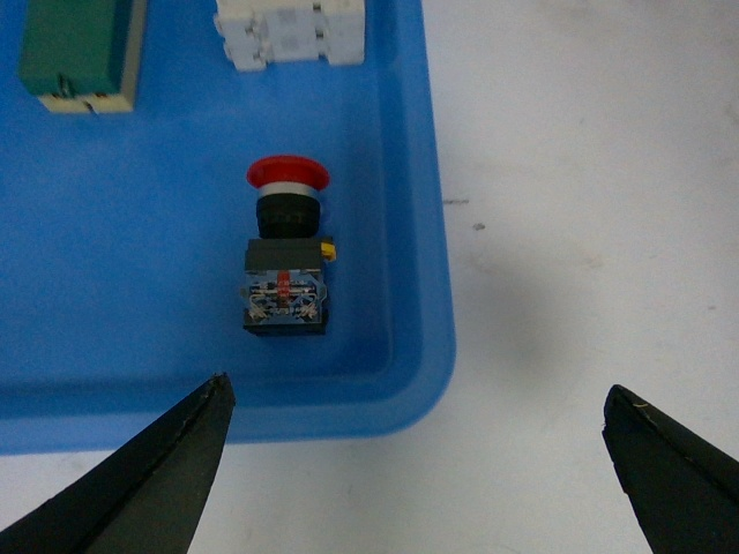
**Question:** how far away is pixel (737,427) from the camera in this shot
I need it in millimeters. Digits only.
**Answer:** 216

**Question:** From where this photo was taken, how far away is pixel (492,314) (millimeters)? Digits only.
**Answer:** 227

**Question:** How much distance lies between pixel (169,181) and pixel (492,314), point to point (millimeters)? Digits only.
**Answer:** 180

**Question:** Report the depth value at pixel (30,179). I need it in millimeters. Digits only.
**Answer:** 239

